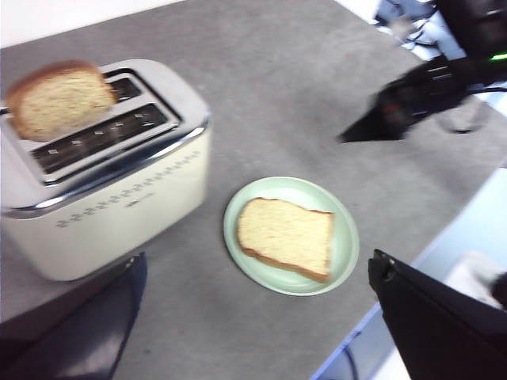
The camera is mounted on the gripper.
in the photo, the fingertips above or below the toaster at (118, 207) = below
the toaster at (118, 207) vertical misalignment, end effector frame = down 8.4 cm
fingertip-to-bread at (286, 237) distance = 41.3 cm
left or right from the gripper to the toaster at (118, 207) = left
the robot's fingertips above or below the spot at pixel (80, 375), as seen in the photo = above
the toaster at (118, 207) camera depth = 39.7 cm
